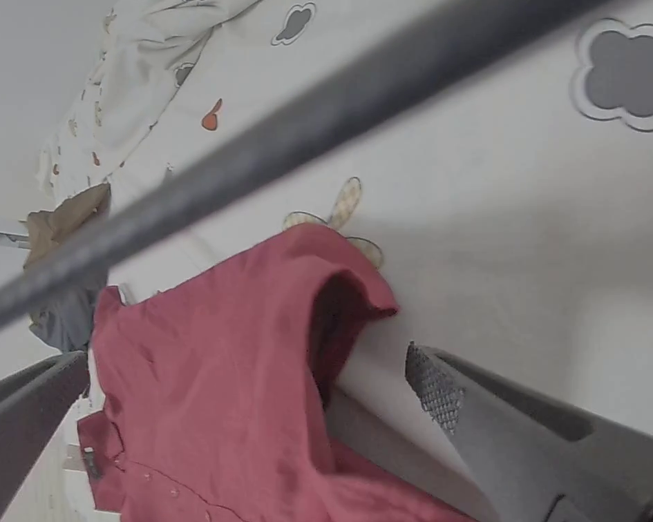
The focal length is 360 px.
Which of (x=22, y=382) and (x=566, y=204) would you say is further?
(x=566, y=204)

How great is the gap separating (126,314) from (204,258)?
4.56 inches

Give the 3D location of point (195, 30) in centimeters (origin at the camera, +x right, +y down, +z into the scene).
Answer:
(-14.4, -26.3, 33.5)

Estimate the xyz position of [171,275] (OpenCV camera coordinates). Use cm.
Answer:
(-17.5, 2.2, 38.8)

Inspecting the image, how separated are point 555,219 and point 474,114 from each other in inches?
2.38

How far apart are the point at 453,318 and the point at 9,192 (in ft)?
7.197

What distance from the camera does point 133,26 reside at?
1.175ft

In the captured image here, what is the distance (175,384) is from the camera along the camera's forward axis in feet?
1.074

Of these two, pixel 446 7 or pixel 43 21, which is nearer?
pixel 446 7

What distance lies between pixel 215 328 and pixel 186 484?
0.634 feet

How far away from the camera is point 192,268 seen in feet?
1.139

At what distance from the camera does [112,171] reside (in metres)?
0.687

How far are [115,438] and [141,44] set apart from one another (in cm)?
60.6

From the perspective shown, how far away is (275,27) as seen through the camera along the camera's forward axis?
265 millimetres

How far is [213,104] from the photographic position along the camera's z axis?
34.2 cm

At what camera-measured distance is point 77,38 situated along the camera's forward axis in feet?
2.412

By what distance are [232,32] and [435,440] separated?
388 millimetres

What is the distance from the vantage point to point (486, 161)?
0.155 m

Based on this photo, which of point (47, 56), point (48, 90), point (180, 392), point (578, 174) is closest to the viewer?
point (578, 174)

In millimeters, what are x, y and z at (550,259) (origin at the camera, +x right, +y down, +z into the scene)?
(89, 2, 137)

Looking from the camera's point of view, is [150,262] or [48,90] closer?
[150,262]

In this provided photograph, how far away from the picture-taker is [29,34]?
65.8 cm

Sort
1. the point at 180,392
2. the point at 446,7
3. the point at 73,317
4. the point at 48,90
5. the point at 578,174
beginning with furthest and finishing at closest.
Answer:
1. the point at 48,90
2. the point at 73,317
3. the point at 180,392
4. the point at 446,7
5. the point at 578,174
